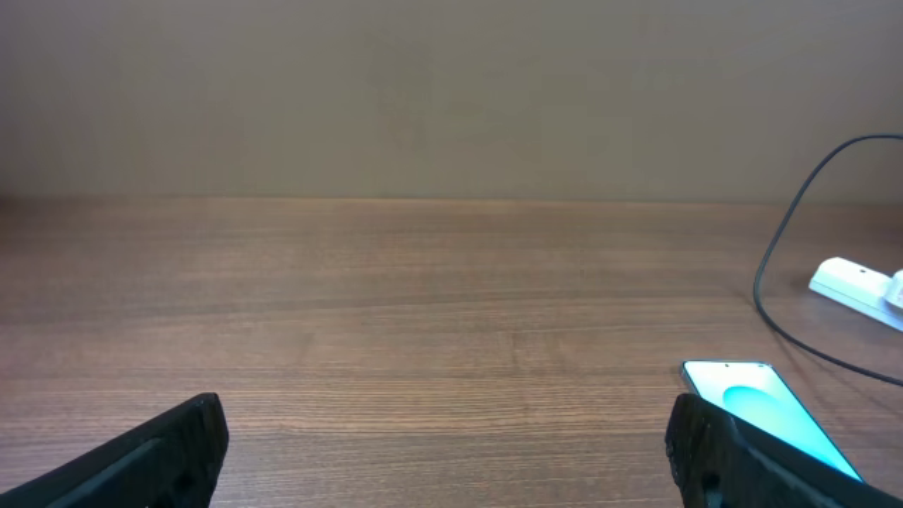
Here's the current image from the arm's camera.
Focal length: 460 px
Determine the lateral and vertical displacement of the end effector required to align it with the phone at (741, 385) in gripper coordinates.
right 212 mm; down 160 mm
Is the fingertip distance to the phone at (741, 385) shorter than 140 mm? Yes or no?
no
